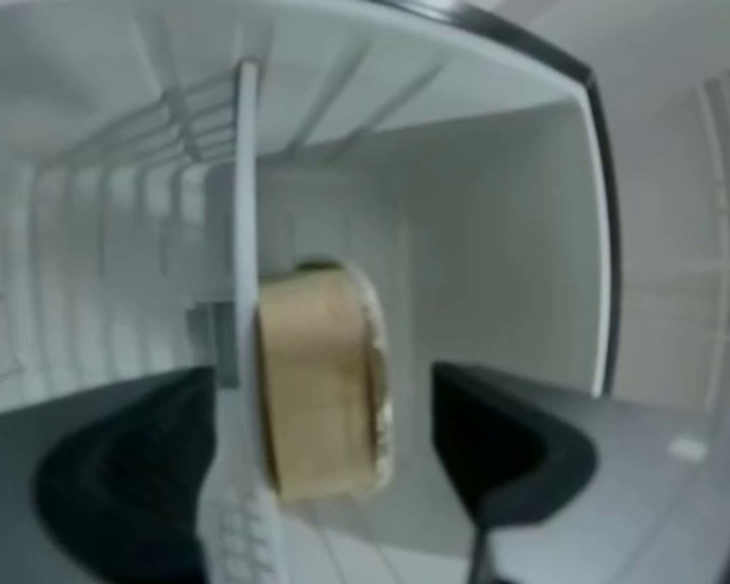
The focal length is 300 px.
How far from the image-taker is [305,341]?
111 mm

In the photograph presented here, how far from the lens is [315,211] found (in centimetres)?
28.2

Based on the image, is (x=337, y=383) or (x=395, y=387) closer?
(x=337, y=383)

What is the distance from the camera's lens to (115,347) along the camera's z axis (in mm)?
224

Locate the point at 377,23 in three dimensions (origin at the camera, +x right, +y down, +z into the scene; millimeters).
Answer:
(7, -97, 83)

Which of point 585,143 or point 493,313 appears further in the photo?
point 493,313

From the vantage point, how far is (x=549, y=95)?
14.0 centimetres

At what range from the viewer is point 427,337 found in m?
0.31

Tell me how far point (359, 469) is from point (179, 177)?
10.14 inches

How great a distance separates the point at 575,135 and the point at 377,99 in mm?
124

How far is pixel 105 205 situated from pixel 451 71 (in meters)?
0.29

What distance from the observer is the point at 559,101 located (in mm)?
146

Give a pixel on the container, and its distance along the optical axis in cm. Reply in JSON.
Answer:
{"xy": [321, 387], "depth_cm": 11.3}

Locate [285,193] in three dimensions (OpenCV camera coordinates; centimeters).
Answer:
(-7.6, -9.3, 26.7)

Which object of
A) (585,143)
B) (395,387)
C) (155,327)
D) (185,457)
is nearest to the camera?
(185,457)

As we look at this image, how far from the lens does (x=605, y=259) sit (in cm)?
16.0

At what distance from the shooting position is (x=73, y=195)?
0.18 meters

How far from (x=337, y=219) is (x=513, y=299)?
0.17m
